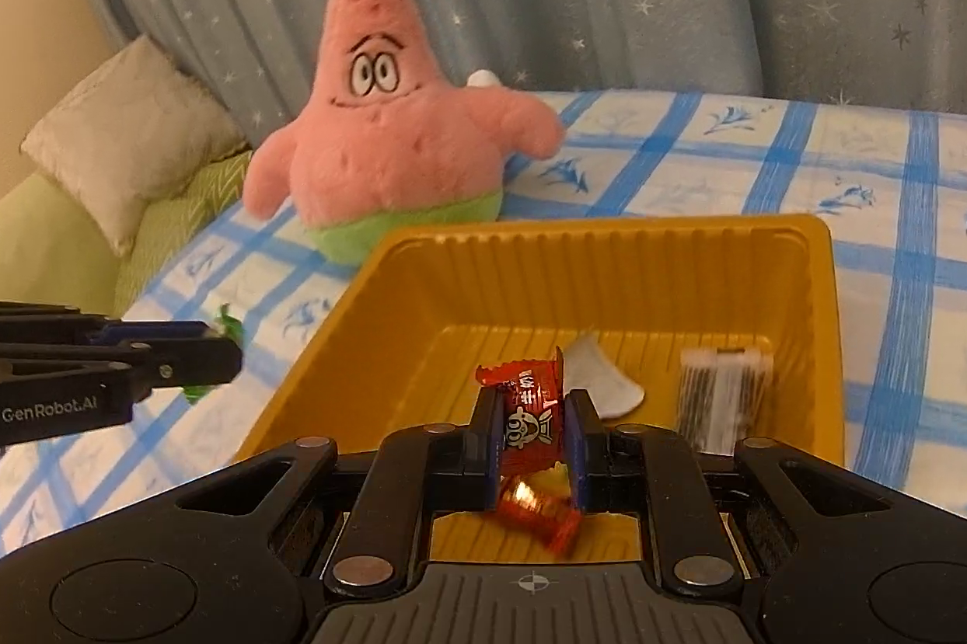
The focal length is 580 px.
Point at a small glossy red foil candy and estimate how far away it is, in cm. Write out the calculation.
Position in the image: (532, 387)
Edge pixels: (518, 361), (544, 469)
Size in the image = sqrt((544 - 518)^2 + (469 - 361)^2) = 111 px
Real size: about 2.8 cm
Distance = focal length * real size / size in the image = 580 * 2.8 / 111 = 14.6 cm
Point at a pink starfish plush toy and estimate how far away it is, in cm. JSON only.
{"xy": [389, 145], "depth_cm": 37.5}
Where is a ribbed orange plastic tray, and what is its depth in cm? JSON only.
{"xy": [441, 303], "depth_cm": 38.5}
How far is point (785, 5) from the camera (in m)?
0.520
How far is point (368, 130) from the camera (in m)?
0.375
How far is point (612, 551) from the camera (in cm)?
24.2
